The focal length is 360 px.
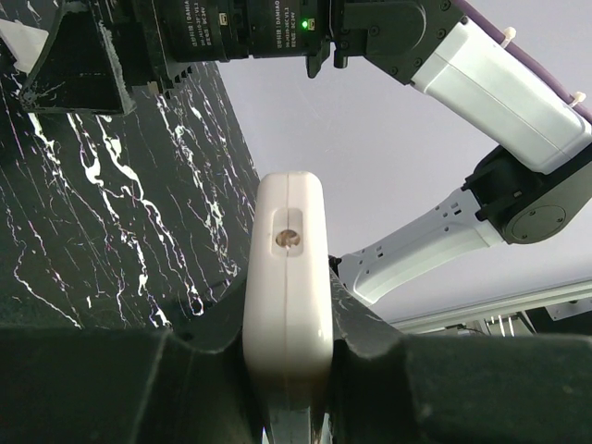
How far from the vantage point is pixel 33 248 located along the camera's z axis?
0.232 meters

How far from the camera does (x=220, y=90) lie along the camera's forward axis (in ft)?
2.187

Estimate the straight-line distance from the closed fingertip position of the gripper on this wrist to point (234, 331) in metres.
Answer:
0.071

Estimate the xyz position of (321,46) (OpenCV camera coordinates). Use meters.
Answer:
(0.017, -0.126, 0.252)

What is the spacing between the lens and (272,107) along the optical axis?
2.469ft

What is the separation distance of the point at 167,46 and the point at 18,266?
170 millimetres

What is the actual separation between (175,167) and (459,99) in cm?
31.3

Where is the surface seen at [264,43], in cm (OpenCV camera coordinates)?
(-2.3, -12.5, 24.5)

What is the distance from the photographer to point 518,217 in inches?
13.81

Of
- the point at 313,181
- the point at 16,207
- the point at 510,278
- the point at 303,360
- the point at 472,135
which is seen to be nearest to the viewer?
the point at 303,360

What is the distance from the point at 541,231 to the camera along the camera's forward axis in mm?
364

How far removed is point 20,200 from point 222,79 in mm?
532

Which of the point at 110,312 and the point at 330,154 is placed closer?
the point at 110,312

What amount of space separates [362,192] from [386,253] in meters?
0.348

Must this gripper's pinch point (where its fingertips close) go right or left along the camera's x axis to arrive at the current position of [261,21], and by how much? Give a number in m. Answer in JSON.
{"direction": "left", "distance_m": 0.022}

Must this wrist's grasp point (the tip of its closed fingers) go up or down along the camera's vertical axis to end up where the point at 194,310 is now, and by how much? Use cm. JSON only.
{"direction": "down", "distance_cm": 7.2}

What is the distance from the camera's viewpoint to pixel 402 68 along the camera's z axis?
0.257 m

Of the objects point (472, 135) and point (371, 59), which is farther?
point (472, 135)

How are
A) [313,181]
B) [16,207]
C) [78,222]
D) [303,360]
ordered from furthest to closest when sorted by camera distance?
[78,222] > [16,207] > [313,181] > [303,360]

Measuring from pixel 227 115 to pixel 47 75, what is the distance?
1.459 feet

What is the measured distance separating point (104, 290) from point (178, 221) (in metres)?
0.141

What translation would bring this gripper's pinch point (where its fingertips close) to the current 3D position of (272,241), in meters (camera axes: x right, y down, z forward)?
(-0.003, -0.016, -0.073)

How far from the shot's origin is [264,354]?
2.40 inches

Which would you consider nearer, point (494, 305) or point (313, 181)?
point (313, 181)

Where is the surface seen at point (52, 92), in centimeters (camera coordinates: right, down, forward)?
(-16.2, -8.8, 23.6)

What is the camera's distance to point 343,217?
801mm

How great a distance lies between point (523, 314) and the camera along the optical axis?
82.6 cm
